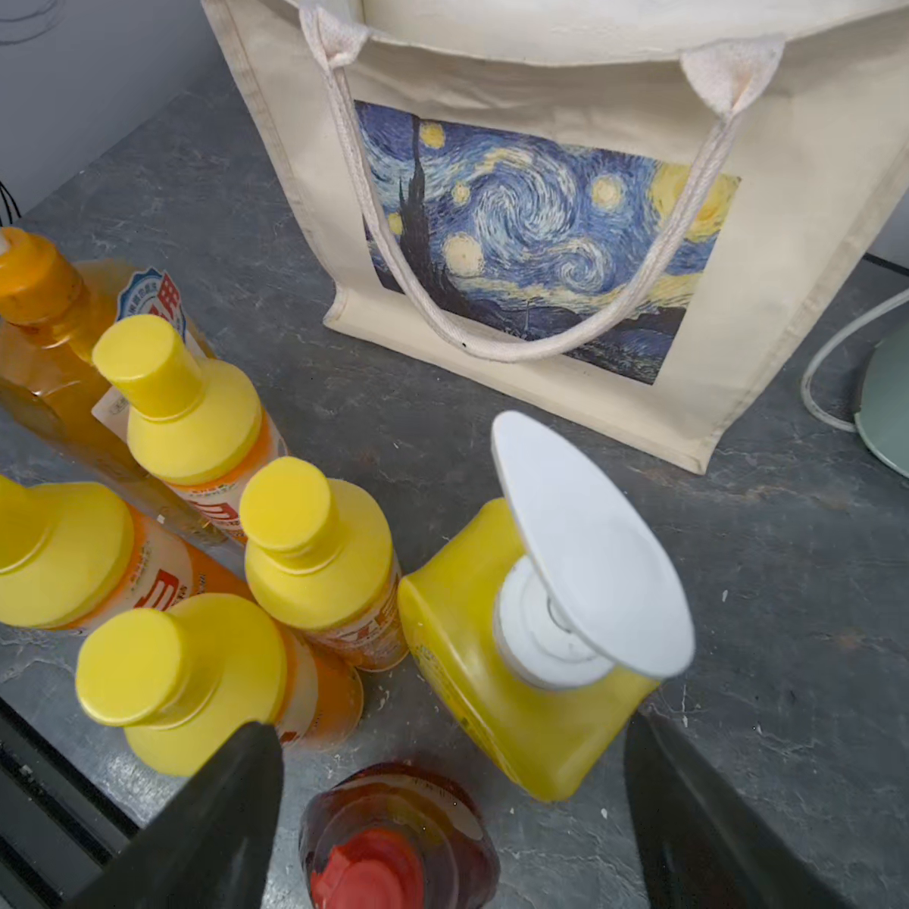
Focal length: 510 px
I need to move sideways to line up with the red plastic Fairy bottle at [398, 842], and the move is 18 millimetres left.
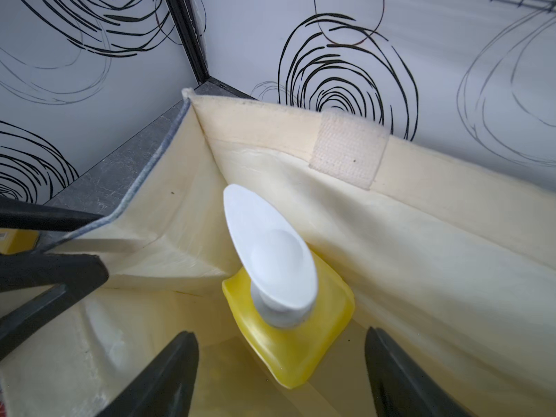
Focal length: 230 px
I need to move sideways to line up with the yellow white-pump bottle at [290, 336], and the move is 5 millimetres right.
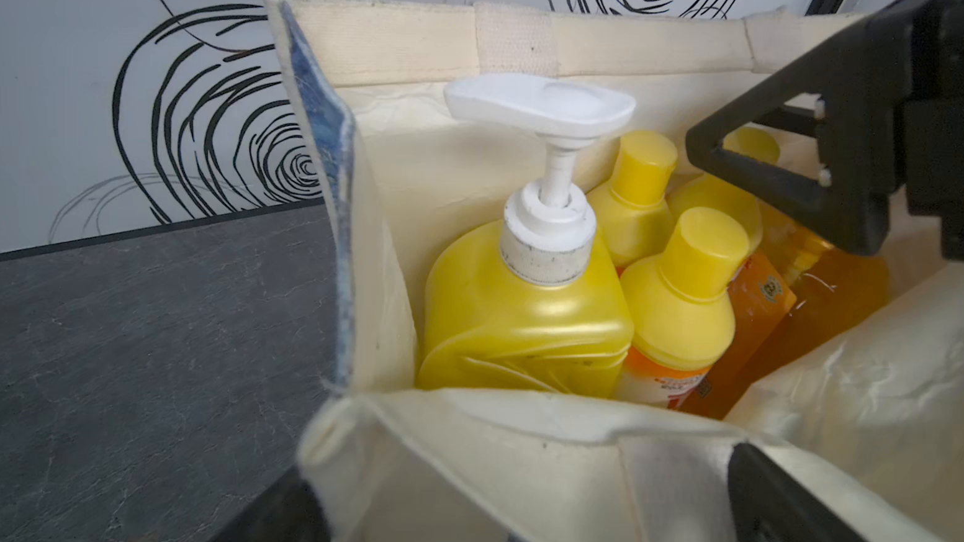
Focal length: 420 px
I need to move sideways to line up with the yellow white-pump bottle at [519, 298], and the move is 4 millimetres left.
